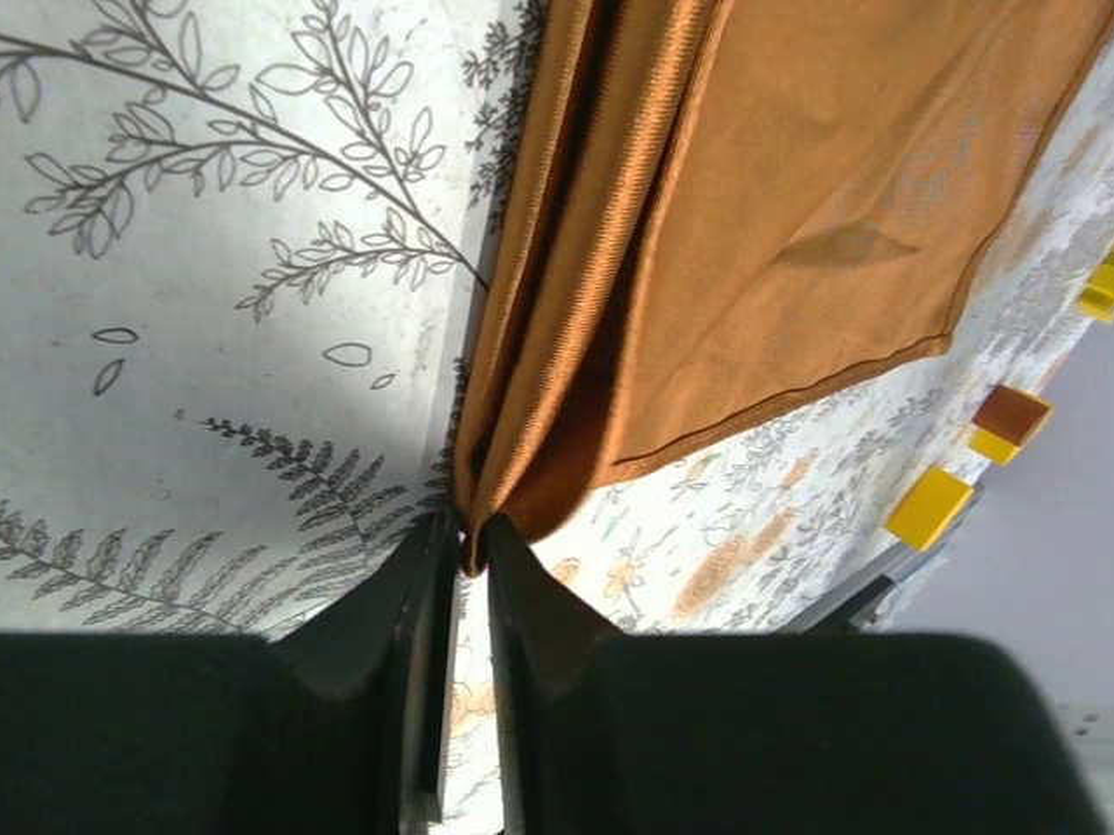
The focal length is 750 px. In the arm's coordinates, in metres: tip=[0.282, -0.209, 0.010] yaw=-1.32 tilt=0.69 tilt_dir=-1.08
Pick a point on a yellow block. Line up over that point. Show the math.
Yellow block: at (933, 503)
Where the gripper would land: (462, 519)
Offset right in the image ≈ 0.365 m
Offset up in the image ≈ -0.233 m (measured in the arm's xy plane; from this camera angle, the point appears above the landing spot)
Image right, in the arm's axes = (cos(yaw), sin(yaw)) = (cos(-1.32), sin(-1.32)) = (0.248, -0.969)
Image up, in the arm's axes = (-sin(yaw), cos(yaw)) = (0.969, 0.248)
Move = offset right × image right + offset up × image up = 0.365 × (0.248, -0.969) + (-0.233) × (0.969, 0.248) = (-0.135, -0.411) m
New position = tip + move = (0.282, -0.209) + (-0.135, -0.411) = (0.147, -0.620) m
Length of the move = √((-0.135)² + (-0.411)²) = 0.433 m
Lined up before the move (within 0.02 m)? 0.433 ≥ 0.02, so no
